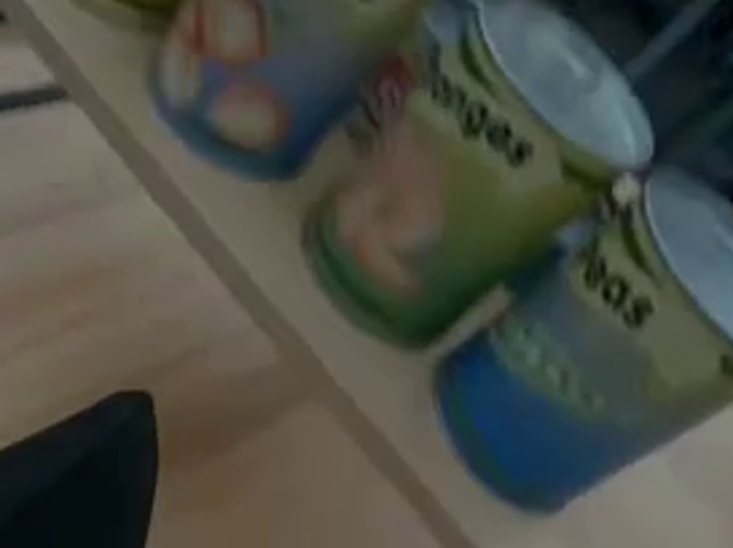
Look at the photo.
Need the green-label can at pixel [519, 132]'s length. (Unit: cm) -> I'd guess 11.8 cm.
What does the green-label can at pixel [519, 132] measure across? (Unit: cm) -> I'd estimate 5.9 cm.
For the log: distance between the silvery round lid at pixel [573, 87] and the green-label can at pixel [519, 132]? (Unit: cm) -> Roughly 3.3 cm in a straight line.
